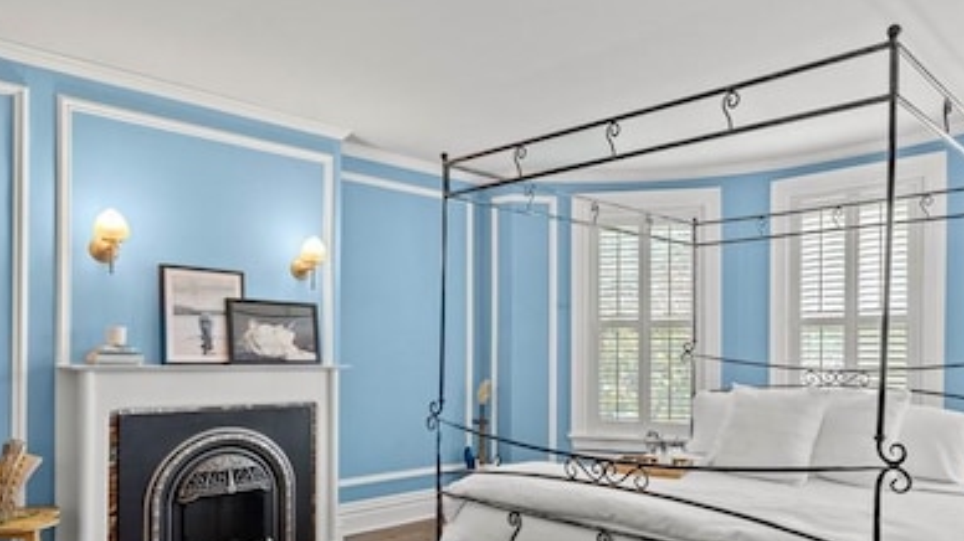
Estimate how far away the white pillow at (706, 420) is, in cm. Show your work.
Endpoints: (714, 390), (703, 458)
True size ≈ 40.0 cm
Size in pixels = √((714 − 703)² + (458 − 390)²) = 69 px
Focal length ≈ 770 px
Depth = focal length × true size ÷ size in pixels = 770 × 40.0 ÷ 69 = 446.4 cm
